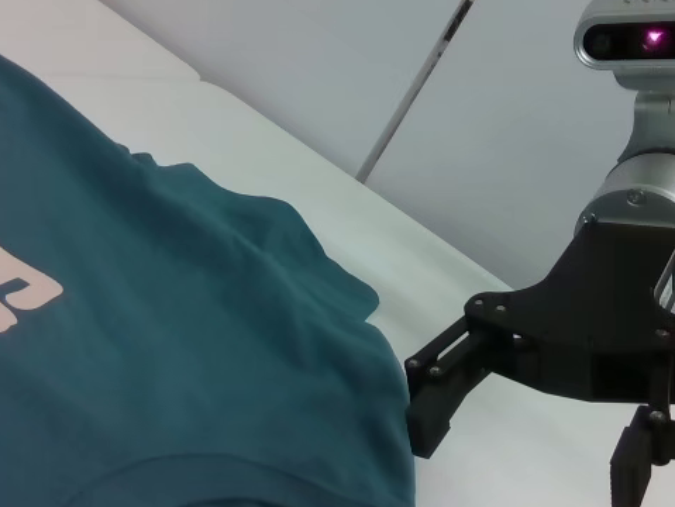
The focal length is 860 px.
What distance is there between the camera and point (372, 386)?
47.2 centimetres

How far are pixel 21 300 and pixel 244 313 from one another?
0.13m

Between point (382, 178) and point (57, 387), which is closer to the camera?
point (57, 387)

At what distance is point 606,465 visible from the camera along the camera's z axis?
0.58 metres

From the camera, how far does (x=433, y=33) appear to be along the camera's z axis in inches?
32.39

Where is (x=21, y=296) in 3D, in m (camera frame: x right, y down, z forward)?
(-0.143, 0.020, 0.397)

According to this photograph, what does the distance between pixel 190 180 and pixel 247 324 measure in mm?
159

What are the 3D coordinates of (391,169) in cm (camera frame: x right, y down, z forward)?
(5.4, -8.5, 86.4)

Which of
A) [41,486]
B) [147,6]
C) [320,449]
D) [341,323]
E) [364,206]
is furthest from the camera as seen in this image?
[147,6]

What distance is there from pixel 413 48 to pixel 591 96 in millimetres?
174

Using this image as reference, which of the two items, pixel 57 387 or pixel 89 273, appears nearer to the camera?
pixel 57 387

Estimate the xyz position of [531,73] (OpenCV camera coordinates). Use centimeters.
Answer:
(18.2, -16.8, 80.0)

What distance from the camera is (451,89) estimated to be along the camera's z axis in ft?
2.72

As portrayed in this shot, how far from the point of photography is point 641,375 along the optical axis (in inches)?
12.34

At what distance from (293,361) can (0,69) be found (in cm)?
30.0

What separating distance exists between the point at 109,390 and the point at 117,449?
0.120 feet

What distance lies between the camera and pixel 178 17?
0.91 meters

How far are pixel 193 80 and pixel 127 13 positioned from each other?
13.8cm

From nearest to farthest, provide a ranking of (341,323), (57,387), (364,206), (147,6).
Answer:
1. (57,387)
2. (341,323)
3. (364,206)
4. (147,6)

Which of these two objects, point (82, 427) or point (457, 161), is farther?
point (457, 161)

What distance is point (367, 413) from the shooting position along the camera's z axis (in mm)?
453

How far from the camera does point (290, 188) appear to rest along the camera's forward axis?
734mm

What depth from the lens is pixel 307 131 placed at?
2.898 feet
